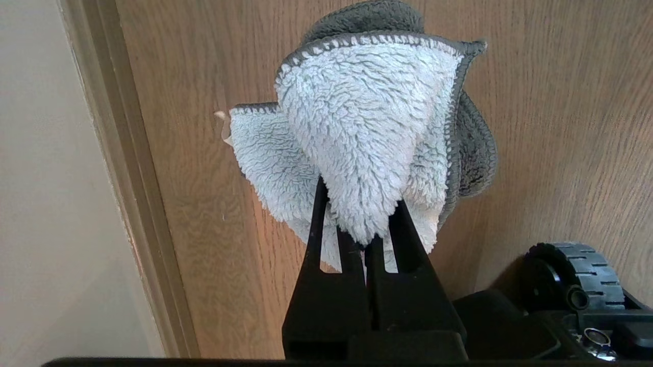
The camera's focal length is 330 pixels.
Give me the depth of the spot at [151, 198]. approximately 19.3 inches
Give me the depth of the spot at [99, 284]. approximately 16.4 inches
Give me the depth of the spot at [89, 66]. approximately 14.7 inches
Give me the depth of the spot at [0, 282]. approximately 11.8 inches
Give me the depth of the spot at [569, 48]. approximately 16.2 inches
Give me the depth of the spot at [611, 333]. approximately 13.2 inches
